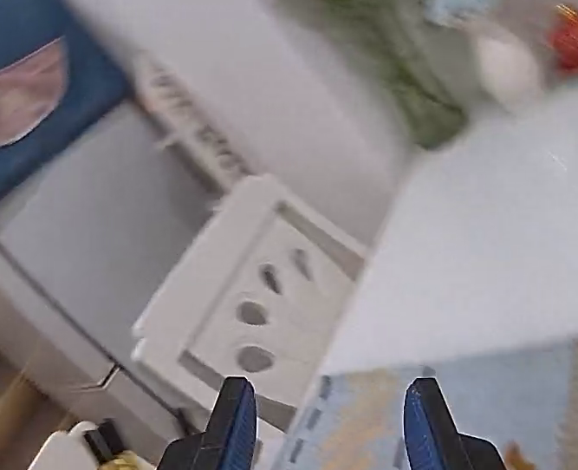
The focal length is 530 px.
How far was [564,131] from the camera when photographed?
2.089 ft

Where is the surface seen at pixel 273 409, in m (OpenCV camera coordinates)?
(-0.021, 0.215, 0.636)

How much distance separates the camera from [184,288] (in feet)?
2.150

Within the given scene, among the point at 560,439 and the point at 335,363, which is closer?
the point at 560,439

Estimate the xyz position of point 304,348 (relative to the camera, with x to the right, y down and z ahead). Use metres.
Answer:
(0.020, 0.152, 0.710)

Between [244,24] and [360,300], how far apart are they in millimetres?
455

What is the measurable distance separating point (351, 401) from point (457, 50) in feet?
1.957

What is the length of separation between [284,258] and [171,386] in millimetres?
266

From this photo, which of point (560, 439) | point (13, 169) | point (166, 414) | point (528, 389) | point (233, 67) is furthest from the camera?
point (166, 414)

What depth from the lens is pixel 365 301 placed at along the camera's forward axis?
2.143 feet

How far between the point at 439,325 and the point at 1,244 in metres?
0.842

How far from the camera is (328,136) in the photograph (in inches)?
33.88

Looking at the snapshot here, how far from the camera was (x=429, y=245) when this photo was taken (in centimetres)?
65.3

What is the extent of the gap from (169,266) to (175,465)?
1.127 meters

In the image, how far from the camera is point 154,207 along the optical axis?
3.939 feet

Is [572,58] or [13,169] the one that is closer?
[572,58]

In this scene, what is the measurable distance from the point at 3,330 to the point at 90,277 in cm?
32.3

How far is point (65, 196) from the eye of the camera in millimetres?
1061

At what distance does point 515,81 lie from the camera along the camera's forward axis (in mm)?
727

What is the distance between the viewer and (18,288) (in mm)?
957

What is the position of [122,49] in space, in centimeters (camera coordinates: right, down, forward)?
(-39.6, -43.8, 117.2)

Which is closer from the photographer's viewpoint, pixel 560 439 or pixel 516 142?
pixel 560 439

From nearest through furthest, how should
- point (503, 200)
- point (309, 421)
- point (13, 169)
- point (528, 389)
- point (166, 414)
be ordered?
1. point (528, 389)
2. point (309, 421)
3. point (503, 200)
4. point (13, 169)
5. point (166, 414)
